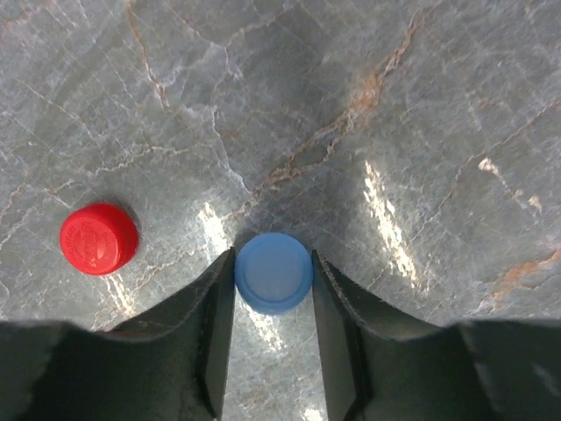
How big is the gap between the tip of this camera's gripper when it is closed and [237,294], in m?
0.027

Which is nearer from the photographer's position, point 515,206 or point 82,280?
point 515,206

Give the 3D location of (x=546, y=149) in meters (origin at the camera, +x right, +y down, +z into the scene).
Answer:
(0.105, -0.024, 0.133)

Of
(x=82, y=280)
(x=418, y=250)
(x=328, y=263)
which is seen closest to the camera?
(x=328, y=263)

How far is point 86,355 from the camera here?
3.7 cm

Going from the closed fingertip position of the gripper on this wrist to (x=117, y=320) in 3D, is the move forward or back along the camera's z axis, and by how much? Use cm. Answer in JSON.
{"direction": "forward", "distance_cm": 2.2}

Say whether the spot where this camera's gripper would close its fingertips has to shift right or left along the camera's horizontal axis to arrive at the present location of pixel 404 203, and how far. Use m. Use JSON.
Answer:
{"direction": "right", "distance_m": 0.054}

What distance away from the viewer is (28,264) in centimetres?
16.9

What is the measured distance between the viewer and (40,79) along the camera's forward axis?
0.484 ft

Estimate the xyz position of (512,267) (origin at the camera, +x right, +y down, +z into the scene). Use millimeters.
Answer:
(99, 24, 144)

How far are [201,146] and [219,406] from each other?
0.099m

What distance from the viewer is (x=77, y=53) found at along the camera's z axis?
14.3 cm

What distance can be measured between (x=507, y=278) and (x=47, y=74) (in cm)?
21.7

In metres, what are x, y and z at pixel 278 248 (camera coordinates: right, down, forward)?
(0.000, 0.015, 0.138)

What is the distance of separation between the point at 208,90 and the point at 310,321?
11.2cm

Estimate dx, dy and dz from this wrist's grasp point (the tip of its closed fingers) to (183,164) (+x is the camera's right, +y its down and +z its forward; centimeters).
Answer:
(-4.0, -4.1, 0.0)

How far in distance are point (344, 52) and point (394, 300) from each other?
0.352ft

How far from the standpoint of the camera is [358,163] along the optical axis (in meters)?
0.142

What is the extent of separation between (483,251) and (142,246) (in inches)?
5.97

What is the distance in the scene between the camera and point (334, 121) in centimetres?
13.9

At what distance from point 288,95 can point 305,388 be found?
0.138m

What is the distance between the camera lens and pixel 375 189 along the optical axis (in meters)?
0.143

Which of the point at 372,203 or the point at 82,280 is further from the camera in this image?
the point at 82,280

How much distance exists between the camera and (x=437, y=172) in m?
0.139

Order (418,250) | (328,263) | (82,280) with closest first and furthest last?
(328,263) → (418,250) → (82,280)

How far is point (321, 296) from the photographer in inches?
4.52
